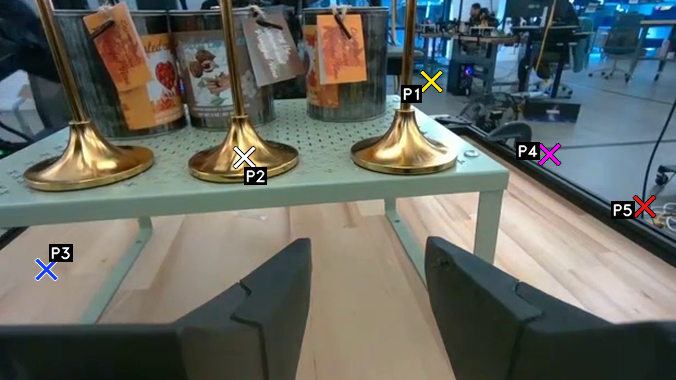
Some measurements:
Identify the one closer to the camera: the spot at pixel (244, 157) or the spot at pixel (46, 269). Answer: the spot at pixel (244, 157)
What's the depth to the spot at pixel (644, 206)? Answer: 7.2 ft
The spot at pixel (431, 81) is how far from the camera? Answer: 18.0 ft
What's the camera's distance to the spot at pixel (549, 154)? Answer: 10.0 ft
